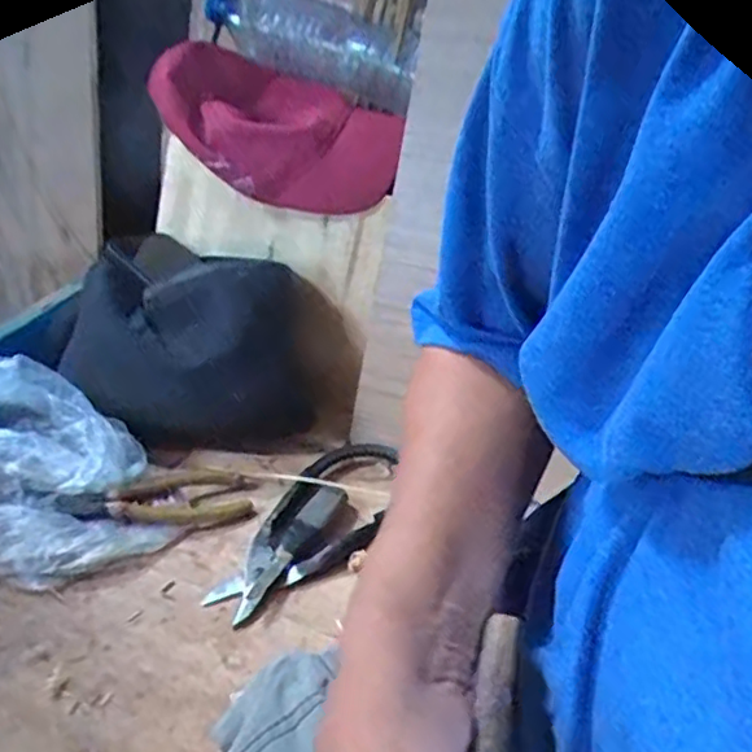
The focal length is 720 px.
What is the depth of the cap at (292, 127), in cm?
75.3
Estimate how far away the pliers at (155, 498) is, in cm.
58.5
